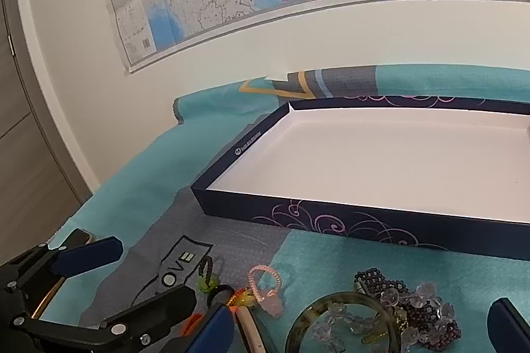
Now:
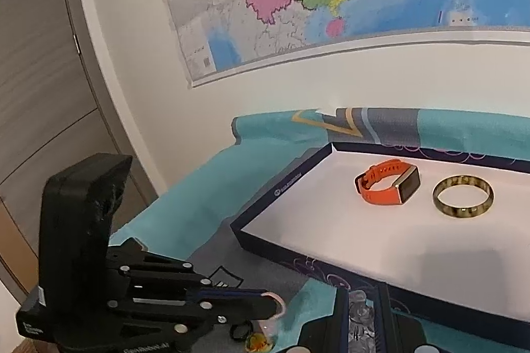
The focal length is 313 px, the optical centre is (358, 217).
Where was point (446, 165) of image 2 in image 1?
[414, 111]
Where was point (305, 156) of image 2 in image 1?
[259, 120]
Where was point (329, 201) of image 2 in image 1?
[294, 156]
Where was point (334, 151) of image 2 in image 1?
[292, 110]
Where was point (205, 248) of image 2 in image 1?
[160, 223]
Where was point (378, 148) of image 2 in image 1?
[340, 102]
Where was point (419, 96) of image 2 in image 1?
[376, 53]
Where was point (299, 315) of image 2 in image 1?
[287, 270]
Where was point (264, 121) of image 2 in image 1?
[208, 96]
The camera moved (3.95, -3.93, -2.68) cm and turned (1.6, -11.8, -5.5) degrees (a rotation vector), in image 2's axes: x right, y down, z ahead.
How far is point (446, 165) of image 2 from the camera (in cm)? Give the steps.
In image 1: (414, 111)
Lens distortion: too large to triangulate
Depth by eye ≈ 33.5 cm
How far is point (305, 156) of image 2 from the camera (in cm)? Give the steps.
In image 1: (259, 120)
Lens distortion: too large to triangulate
Depth by eye ≈ 46.3 cm
